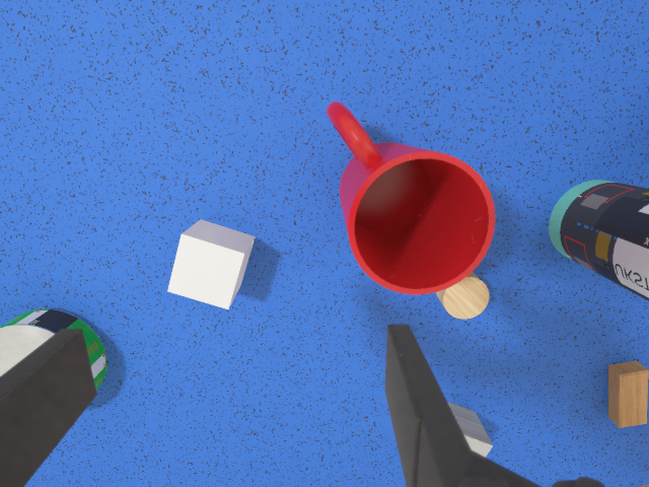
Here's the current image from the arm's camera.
* **closest to lens, the cube at (210, 263) or the block at (628, 394):** The cube.
* **closest to lens, pixel (491, 328) or pixel (343, 54):** Pixel (343, 54).
* **lens-to-mug at (411, 211) distance:** 0.293 metres.
* **the cylinder at (465, 297) camera distance:** 0.293 metres.
* **camera-to-pixel (399, 247) distance:** 0.264 metres.
* **range to pixel (126, 163):** 0.287 metres.
* **pixel (539, 47) z distance from camera:** 0.266 metres.
* **pixel (129, 211) distance to camera:** 0.296 metres.
